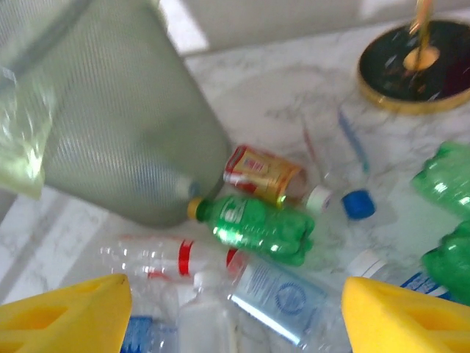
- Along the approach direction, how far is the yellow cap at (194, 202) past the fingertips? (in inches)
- roughly 10.2 inches
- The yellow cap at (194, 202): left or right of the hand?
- left
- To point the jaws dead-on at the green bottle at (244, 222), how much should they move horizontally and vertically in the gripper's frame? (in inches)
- 0.3 inches to the right, 4.1 inches down
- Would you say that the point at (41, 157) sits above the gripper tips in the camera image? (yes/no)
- yes
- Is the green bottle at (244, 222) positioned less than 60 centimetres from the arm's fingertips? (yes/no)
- yes
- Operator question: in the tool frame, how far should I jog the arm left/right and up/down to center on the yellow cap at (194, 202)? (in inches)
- 2.2 inches to the left, 4.5 inches down
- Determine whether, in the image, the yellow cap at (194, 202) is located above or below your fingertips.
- above
